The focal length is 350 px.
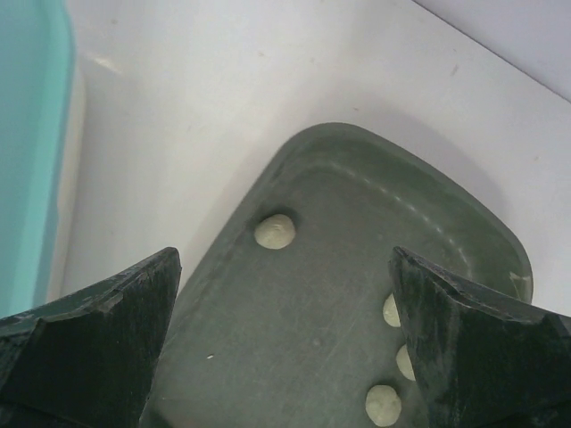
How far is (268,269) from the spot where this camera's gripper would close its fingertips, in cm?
17.9

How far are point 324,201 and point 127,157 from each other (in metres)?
0.185

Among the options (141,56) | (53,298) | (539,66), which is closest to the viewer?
(53,298)

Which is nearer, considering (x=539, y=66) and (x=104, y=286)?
(x=104, y=286)

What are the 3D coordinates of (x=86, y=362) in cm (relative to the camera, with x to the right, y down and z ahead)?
(-4.6, 3.4, 7.9)

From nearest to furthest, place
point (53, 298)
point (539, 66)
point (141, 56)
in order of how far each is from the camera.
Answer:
1. point (53, 298)
2. point (141, 56)
3. point (539, 66)

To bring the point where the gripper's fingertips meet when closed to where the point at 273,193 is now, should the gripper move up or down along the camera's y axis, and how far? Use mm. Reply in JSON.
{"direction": "up", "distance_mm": 36}

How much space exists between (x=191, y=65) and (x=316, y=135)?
14.5cm

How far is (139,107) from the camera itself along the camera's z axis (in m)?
0.315

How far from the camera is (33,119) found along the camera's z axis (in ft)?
0.699

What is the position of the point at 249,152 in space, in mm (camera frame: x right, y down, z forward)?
(-37, -58, 328)

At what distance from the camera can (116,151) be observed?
310 millimetres

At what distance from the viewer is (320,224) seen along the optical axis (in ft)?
1.091

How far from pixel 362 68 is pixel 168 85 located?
18.9cm

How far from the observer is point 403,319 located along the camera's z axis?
13.1 cm

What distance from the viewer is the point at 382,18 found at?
35.1 cm

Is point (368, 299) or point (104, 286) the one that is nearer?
point (104, 286)

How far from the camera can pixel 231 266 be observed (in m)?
0.320

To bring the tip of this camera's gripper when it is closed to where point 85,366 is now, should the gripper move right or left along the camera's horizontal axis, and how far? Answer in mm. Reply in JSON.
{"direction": "left", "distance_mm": 44}

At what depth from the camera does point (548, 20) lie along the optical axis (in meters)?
0.307

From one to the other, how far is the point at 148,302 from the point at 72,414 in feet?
0.132

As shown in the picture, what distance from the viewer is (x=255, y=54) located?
1.088ft

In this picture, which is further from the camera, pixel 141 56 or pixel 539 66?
pixel 539 66

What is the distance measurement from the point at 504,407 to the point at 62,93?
26.7 cm

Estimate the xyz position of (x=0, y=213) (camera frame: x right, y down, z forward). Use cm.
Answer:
(-16.8, 0.0, 20.1)

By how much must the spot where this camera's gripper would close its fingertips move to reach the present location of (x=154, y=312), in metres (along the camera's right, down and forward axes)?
(-0.044, 0.017, -0.031)
